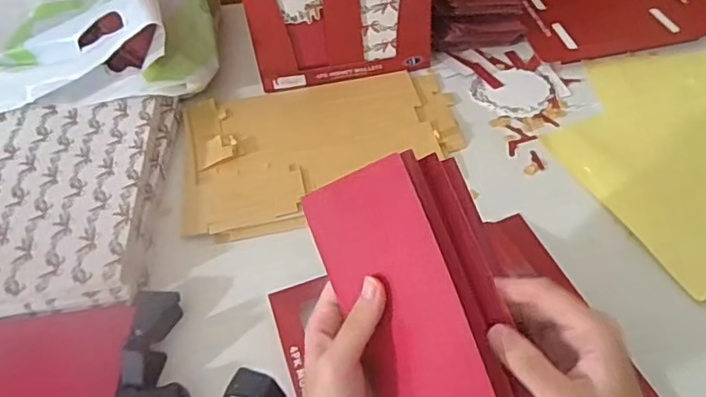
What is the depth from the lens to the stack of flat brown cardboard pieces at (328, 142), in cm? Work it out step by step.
Edges: (183, 173), (463, 139)
Physical size across the line of sight ~ 30.1 cm
Size in pixels = sqrt((463 - 183)**2 + (173 - 139)**2) = 282 px
Focal length ~ 580 px
Depth = focal length * physical size / size in pixels = 580 * 30.1 / 282 = 61.9 cm
